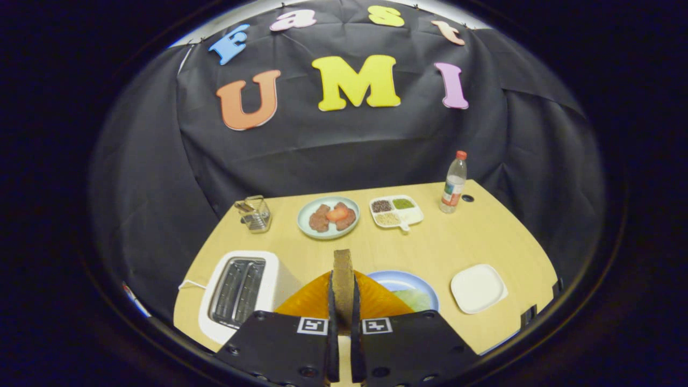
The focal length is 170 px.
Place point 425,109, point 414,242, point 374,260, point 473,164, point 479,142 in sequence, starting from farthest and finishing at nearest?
1. point 473,164
2. point 479,142
3. point 425,109
4. point 414,242
5. point 374,260

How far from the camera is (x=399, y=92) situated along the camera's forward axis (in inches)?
23.23

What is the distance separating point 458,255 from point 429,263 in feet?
0.294

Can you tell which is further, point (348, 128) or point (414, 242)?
point (348, 128)

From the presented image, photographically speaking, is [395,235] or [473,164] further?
[473,164]

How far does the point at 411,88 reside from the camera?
1.895 ft

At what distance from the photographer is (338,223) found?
0.510m

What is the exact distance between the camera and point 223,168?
66.4cm

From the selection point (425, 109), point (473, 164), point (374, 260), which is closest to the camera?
point (374, 260)

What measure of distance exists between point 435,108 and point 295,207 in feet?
2.631

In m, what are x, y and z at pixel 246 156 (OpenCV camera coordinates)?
(-0.462, -0.213, 0.662)

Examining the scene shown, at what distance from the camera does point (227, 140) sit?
60.0cm

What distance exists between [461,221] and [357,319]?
543 mm

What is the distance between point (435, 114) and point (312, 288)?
33.73 inches

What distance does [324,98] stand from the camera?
23.33 inches

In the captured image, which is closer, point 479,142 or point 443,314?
point 443,314

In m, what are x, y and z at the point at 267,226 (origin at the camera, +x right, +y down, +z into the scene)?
(-0.268, 0.109, 0.523)

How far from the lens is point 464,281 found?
10.93 inches

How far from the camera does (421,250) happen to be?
1.320ft

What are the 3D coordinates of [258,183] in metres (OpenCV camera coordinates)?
(-0.427, -0.080, 0.735)

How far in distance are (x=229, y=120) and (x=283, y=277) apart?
76.5 cm

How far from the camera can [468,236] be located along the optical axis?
411 millimetres

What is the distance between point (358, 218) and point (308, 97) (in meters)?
0.579
